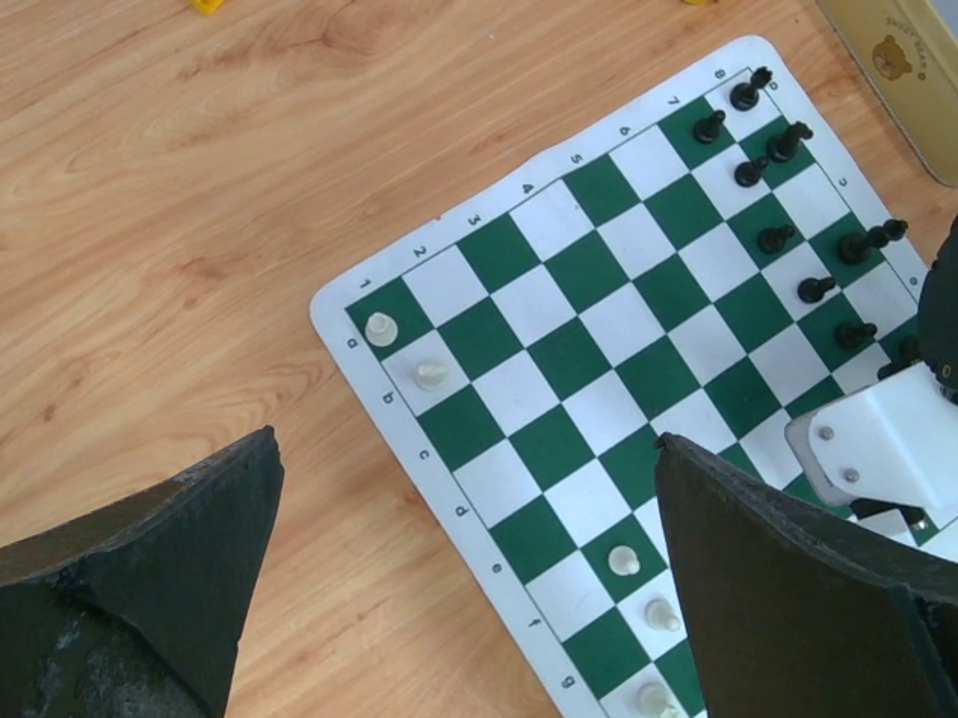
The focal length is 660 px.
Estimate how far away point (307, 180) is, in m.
0.38
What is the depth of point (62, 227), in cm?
36.8
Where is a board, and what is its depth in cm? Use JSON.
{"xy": [597, 301], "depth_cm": 38.4}
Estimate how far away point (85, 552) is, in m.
0.08
